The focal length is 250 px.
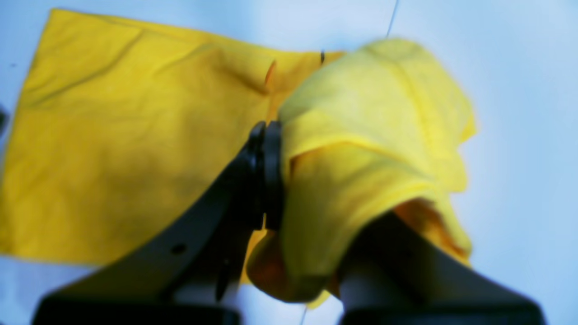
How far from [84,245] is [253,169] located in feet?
0.709

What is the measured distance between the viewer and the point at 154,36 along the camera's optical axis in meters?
0.220

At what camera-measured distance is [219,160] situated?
0.222m

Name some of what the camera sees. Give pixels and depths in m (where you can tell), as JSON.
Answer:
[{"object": "fabric", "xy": [370, 136]}, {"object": "shirt", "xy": [113, 149], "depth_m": 0.214}]

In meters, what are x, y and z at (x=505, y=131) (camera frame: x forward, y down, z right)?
(0.247, -0.032, 0.219)

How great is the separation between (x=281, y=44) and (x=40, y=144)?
8.98 inches

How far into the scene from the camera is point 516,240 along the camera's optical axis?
25.1 centimetres

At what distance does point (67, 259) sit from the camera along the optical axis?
211 millimetres

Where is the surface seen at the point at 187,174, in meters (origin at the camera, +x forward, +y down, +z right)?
(0.219, 0.010, -0.090)

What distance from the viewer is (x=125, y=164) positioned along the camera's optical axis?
0.705 ft

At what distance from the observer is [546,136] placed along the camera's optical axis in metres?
0.251

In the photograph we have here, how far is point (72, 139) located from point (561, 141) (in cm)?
47.3

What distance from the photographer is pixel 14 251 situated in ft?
0.680

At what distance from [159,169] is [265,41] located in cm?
15.0

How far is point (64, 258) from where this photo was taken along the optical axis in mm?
211
